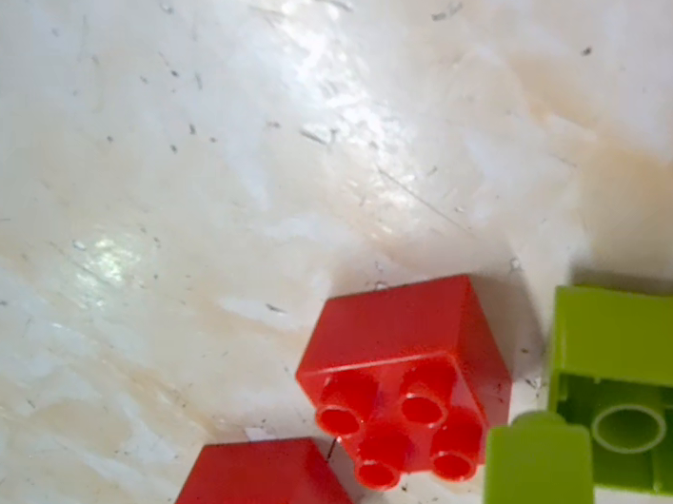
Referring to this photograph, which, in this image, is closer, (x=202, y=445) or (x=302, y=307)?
(x=302, y=307)

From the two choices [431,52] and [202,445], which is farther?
[202,445]

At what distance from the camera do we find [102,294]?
0.512 ft

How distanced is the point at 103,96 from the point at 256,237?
0.107 ft

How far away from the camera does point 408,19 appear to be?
9.8 cm

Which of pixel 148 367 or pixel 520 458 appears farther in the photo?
pixel 148 367

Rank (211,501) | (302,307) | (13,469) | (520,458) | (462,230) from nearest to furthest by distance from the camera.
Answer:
(520,458) → (462,230) → (302,307) → (211,501) → (13,469)

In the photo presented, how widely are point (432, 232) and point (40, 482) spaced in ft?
0.496

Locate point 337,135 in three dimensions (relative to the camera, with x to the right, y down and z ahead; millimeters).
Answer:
(1, -18, 114)

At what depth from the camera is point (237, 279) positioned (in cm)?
14.1

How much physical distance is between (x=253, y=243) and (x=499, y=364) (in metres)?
0.053

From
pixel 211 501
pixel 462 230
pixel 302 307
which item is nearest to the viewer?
pixel 462 230

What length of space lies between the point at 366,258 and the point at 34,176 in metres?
0.061

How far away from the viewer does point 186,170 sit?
5.05 inches

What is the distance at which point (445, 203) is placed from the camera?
0.376ft

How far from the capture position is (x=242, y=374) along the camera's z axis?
0.160 m

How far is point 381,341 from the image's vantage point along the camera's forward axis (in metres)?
0.120

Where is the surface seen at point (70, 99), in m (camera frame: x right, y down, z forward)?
(-0.042, -0.024, 0.126)

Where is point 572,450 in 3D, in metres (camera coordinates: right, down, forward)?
(0.034, 0.027, 0.086)

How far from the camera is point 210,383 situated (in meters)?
0.165

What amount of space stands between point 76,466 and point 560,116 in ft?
0.547

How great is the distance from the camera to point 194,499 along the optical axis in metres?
0.169

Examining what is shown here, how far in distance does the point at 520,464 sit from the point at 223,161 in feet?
0.236
